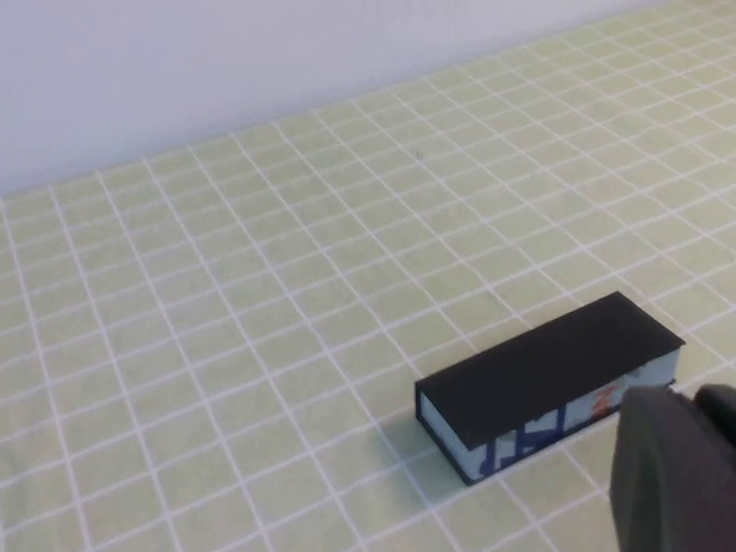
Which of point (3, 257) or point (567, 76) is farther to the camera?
point (567, 76)

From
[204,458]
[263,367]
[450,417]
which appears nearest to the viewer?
[450,417]

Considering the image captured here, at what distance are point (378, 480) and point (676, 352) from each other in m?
0.21

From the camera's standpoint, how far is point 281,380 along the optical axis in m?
0.58

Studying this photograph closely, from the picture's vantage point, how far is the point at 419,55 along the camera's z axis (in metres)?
0.93

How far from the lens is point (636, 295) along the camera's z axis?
0.60m

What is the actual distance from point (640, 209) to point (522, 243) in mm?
110

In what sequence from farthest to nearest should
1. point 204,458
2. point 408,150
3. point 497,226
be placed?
point 408,150 > point 497,226 > point 204,458

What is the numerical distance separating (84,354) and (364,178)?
1.003ft

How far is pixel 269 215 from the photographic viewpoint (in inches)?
29.22

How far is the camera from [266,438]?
537mm

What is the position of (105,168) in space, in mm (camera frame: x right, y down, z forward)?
(-277, -114, 844)

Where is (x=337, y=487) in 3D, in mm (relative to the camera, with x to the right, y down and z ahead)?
(-19, 133, 500)

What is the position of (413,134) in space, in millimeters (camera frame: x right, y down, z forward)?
(48, -148, 828)

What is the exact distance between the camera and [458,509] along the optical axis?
0.48 metres

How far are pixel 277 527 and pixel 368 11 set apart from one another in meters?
0.59

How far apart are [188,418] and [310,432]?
0.296 ft

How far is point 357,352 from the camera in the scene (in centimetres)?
59.1

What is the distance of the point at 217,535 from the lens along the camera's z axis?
1.585 feet

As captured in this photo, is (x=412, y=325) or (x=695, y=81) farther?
(x=695, y=81)

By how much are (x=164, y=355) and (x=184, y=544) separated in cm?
17.2

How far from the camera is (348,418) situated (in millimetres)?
542
